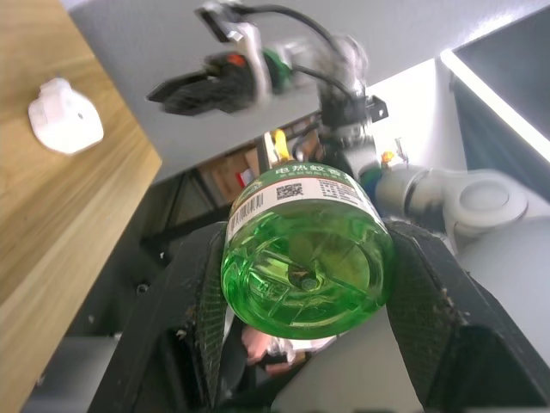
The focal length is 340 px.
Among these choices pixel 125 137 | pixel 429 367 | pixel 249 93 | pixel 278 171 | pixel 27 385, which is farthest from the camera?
pixel 125 137

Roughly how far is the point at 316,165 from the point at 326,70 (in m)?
0.30

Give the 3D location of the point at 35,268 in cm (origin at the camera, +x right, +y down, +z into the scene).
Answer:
(-20.0, 5.3, 28.5)

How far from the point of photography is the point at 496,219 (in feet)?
0.86

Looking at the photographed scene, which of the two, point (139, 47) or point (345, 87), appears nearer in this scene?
point (345, 87)

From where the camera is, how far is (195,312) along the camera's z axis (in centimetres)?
6.1

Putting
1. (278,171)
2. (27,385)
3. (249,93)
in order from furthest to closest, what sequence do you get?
(249,93) → (27,385) → (278,171)

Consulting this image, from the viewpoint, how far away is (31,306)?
265mm

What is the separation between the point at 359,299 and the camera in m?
0.09

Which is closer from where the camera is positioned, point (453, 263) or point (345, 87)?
point (453, 263)

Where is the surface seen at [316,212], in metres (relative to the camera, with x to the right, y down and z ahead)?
(0.010, 0.002, 0.077)

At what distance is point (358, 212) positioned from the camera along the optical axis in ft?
0.26

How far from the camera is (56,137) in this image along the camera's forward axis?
0.34m

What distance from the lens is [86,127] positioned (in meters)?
0.35

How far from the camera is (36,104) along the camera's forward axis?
1.101 feet

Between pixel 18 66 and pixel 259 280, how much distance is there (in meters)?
0.42

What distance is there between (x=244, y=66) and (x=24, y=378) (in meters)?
0.30

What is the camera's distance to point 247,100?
0.33 metres

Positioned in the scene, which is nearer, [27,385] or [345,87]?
[27,385]

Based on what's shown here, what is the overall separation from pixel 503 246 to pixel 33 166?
410mm

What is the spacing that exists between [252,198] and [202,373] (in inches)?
1.66

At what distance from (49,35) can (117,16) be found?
0.22 meters

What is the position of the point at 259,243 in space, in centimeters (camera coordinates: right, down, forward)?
(-0.3, 0.9, 8.0)
